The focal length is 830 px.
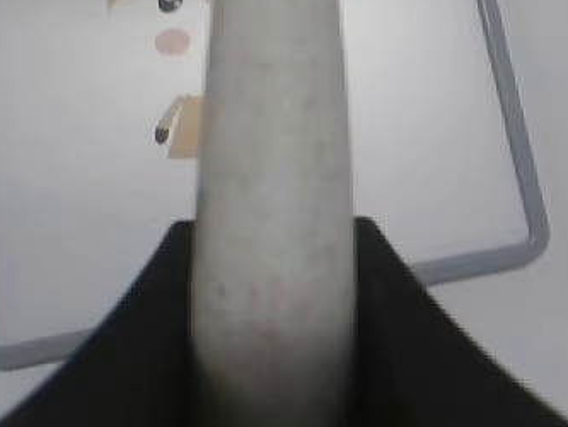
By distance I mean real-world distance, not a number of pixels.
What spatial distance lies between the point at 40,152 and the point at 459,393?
0.271m

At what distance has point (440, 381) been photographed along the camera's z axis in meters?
0.081

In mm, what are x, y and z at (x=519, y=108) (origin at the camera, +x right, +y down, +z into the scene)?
(93, -41, 328)

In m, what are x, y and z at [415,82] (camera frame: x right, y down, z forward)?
(0.052, -0.051, 0.327)

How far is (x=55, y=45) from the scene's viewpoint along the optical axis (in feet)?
1.065

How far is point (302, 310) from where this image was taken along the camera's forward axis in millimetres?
91

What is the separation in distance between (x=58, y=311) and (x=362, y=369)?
0.247m

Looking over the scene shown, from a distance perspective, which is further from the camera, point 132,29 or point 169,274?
point 132,29

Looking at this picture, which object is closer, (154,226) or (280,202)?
(280,202)

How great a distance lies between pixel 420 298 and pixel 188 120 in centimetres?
23.9

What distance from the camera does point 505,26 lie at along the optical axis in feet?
1.092

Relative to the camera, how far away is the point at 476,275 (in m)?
0.331

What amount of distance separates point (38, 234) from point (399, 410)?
0.877ft

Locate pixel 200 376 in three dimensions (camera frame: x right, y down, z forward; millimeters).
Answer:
(-9, 17, 94)

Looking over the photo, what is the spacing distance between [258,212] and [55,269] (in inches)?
9.65

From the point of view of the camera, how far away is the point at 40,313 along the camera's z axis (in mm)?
322

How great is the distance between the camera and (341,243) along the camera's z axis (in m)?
0.097

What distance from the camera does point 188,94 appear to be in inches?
12.80

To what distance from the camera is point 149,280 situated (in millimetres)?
100
